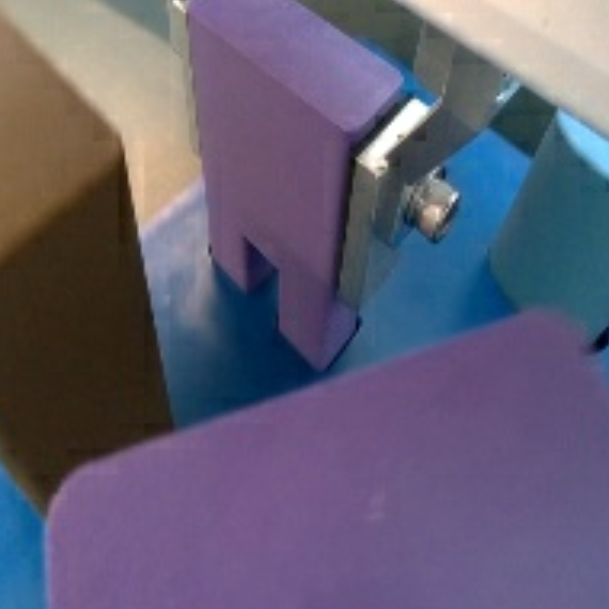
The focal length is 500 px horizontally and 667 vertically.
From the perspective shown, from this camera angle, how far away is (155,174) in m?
0.261

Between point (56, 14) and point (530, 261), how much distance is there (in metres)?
0.307

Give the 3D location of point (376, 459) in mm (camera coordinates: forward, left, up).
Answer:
(45, -6, -10)

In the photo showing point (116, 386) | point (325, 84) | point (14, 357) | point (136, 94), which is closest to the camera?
point (14, 357)

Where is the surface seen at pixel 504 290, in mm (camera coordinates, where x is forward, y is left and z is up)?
(186, -72, 4)

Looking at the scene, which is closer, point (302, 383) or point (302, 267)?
point (302, 267)

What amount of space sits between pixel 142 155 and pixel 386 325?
162 mm

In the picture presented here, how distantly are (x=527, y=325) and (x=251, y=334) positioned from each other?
0.399ft

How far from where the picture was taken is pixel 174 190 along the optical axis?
0.257 metres

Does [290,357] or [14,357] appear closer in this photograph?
[14,357]

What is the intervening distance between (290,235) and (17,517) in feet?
0.314

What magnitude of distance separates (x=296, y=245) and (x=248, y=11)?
0.146 ft

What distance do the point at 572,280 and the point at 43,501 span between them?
6.12 inches

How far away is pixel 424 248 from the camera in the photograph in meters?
0.193

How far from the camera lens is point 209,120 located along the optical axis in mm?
133

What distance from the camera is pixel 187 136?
27.6 cm

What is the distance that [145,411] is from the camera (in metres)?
0.094

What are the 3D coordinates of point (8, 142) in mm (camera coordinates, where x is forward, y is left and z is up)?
(57, 36, 15)

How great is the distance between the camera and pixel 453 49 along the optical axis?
9.2 centimetres

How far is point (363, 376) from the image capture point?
0.048 metres

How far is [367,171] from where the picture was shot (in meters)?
0.102

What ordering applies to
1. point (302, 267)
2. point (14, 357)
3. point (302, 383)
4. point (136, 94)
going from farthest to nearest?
point (136, 94)
point (302, 383)
point (302, 267)
point (14, 357)

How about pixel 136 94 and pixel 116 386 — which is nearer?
pixel 116 386
